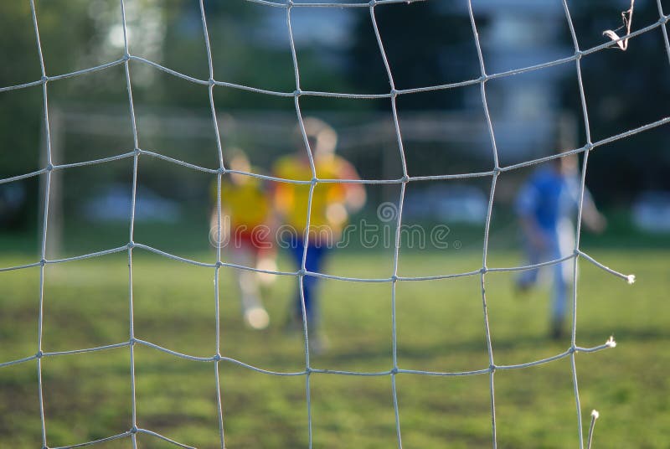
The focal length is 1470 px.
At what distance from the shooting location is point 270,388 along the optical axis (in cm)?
899

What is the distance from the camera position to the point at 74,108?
3934cm

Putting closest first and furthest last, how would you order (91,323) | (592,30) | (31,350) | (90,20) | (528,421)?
(528,421) < (31,350) < (91,323) < (90,20) < (592,30)

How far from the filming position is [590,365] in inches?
398

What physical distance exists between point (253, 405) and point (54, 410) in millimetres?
1104

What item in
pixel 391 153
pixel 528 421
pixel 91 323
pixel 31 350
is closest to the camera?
pixel 528 421

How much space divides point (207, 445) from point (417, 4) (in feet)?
145

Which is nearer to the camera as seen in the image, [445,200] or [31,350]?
[31,350]

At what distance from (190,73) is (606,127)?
13738mm

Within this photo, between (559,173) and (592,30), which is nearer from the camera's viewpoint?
(559,173)

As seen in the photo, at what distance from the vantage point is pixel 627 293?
17828 millimetres

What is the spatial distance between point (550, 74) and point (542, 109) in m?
3.95

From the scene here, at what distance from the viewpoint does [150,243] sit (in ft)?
110

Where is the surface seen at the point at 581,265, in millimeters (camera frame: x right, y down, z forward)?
(4111, 691, 24547)

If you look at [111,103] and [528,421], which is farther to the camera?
[111,103]

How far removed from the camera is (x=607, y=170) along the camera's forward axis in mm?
50844

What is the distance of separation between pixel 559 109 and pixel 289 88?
10.1 meters

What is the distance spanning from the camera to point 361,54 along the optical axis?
54.9m

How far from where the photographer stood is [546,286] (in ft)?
65.1

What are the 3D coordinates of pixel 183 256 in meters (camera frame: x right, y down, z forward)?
(-2.74, 0.58, 26.69)

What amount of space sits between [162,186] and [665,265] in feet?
85.8

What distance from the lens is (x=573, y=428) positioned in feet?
24.6

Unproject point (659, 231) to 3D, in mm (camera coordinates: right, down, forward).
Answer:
(9496, 208, 43094)
